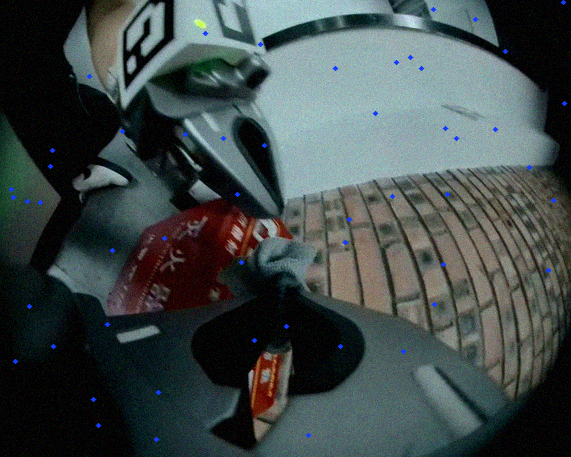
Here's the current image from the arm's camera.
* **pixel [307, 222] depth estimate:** 382 millimetres.
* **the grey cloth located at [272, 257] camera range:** 121 millimetres.
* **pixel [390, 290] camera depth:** 194 millimetres.
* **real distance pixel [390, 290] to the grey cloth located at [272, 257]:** 235 millimetres.
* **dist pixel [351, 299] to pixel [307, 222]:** 228 millimetres.
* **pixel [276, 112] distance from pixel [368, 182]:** 369 millimetres.
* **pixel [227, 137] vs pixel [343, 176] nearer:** Pixel [227, 137].
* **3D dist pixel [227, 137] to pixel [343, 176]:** 413 millimetres.
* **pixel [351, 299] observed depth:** 216 millimetres.
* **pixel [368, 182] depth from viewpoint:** 385 millimetres.
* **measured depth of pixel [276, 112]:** 354 millimetres.
